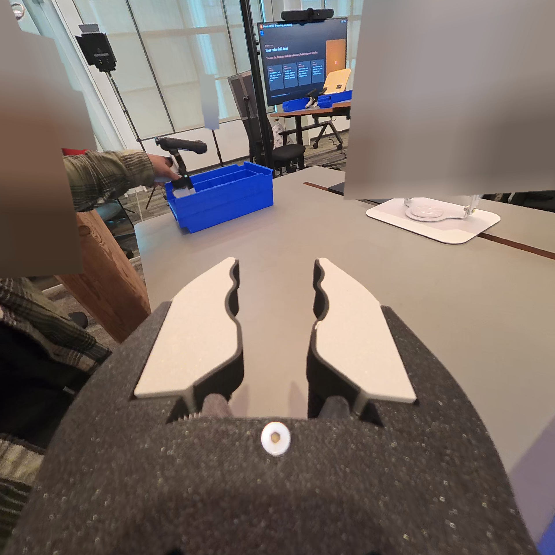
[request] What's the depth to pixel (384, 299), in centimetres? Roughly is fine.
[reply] 35
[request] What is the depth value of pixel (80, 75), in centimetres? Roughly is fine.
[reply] 331
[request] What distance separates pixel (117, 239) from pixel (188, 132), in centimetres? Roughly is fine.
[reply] 315
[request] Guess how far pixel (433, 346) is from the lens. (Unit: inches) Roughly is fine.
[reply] 11
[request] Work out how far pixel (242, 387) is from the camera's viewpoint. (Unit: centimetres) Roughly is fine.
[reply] 28
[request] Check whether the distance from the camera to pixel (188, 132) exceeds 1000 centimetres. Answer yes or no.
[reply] No
